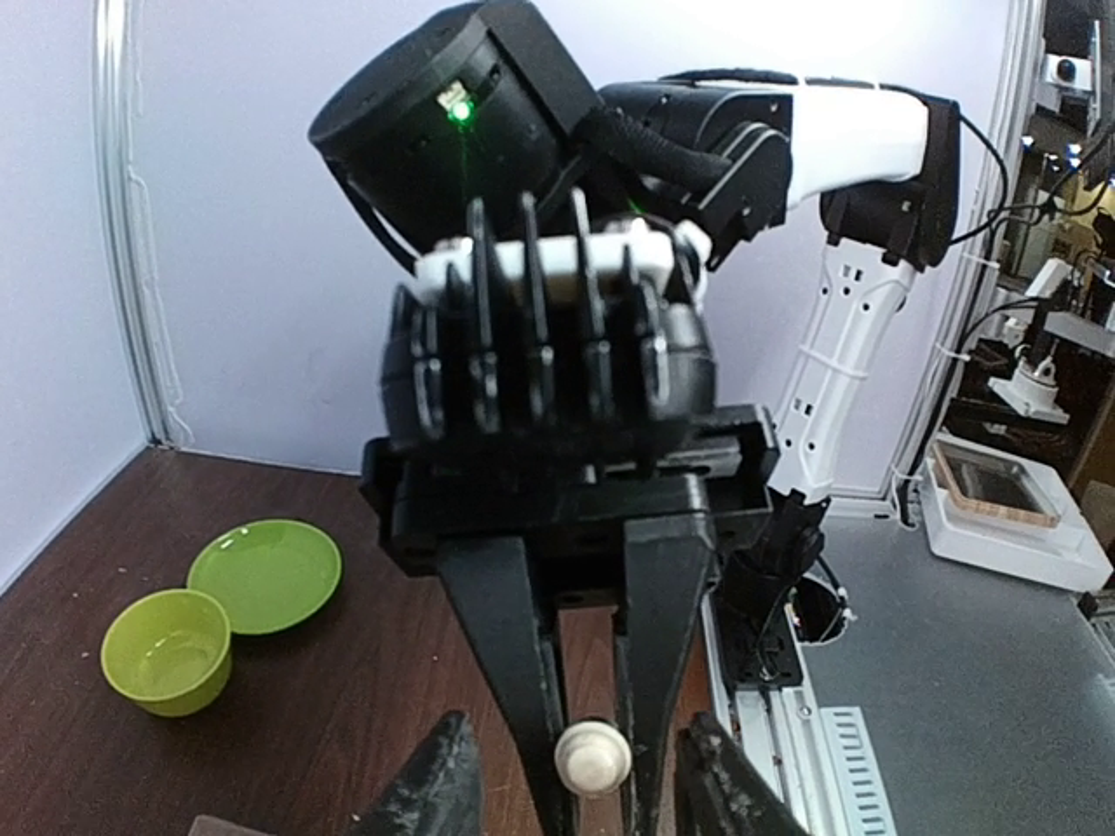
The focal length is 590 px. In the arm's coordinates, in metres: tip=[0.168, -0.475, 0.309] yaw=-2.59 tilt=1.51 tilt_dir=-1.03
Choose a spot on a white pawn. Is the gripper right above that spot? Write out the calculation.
White pawn: pixel (594, 753)
Spot straight below the gripper: (580, 739)
Error right in the image ≈ 0.003 m
Error up in the image ≈ 0.001 m
Image right, in the arm's axes = (cos(yaw), sin(yaw)) = (cos(-2.59), sin(-2.59)) = (-0.852, -0.524)
Image up, in the arm's axes = (-sin(yaw), cos(yaw)) = (0.524, -0.852)
Move = error right · image right + error up · image up = 0.003 · (-0.852, -0.524) + 0.001 · (0.524, -0.852) = (-0.002, -0.002) m
Goal = tip + move = (0.168, -0.475) + (-0.002, -0.002) = (0.166, -0.477) m
Distance to move = √((-0.002)² + (-0.002)²) = 0.003 m
Lined up (within 0.02 m)? 0.003 < 0.02, so yes
